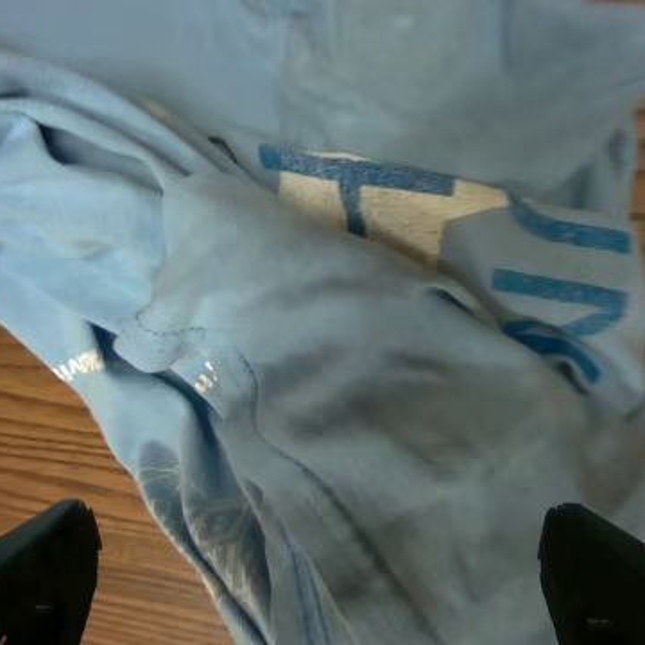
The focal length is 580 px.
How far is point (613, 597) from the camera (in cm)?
7.3
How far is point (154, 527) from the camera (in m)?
0.218
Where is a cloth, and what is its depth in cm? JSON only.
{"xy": [355, 404], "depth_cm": 13.9}
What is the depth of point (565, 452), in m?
0.129
